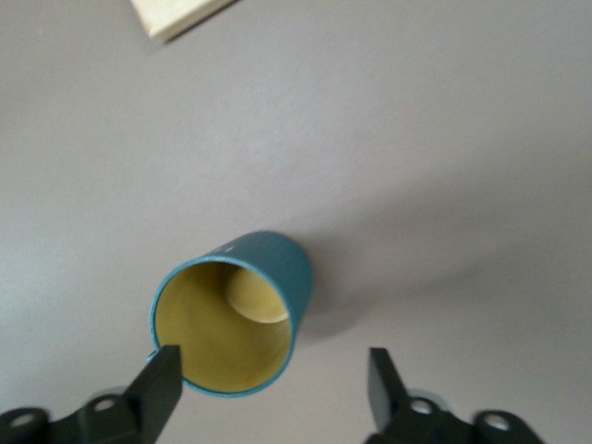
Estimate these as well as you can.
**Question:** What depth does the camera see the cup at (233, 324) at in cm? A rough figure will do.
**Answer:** 27

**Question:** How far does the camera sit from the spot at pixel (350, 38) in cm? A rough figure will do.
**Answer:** 26

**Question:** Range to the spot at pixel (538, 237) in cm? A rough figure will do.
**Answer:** 25

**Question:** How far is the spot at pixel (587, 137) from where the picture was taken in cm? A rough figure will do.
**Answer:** 24

